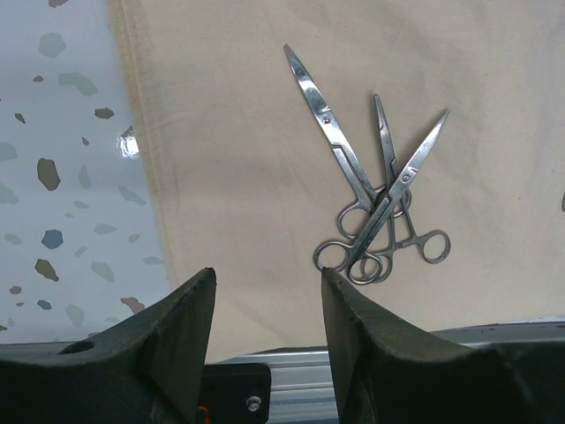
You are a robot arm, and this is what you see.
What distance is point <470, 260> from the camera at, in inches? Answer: 10.7 inches
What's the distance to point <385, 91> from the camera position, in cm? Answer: 20.8 centimetres
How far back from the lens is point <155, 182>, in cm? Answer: 21.6 centimetres
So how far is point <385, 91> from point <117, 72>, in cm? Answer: 15.4 centimetres
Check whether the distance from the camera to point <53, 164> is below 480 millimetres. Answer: Yes
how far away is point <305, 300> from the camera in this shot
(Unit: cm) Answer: 27.0 centimetres
